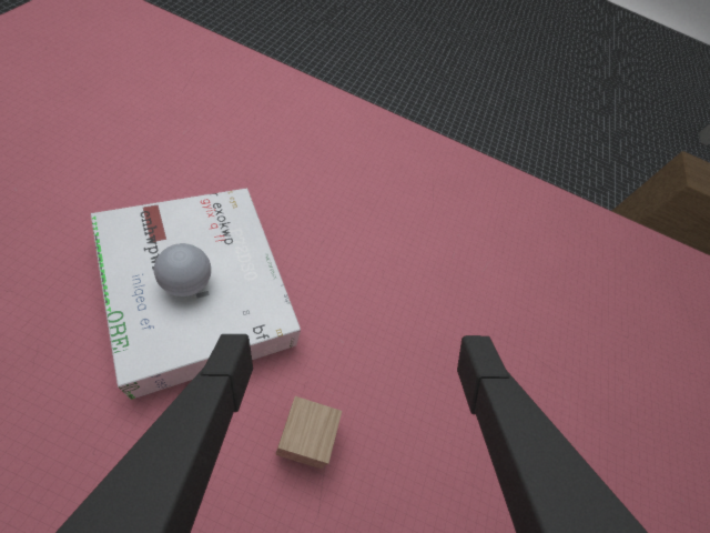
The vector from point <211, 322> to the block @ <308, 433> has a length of 0.118 m.
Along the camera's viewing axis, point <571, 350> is 0.442 m out.
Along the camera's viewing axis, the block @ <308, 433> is 0.303 m out.
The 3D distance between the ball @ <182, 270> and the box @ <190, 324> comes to 0.048 m.
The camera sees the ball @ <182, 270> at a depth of 0.305 m.
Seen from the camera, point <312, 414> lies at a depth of 0.310 m.
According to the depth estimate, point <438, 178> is 0.541 m from the camera.
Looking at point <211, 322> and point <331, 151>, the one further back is point <331, 151>.
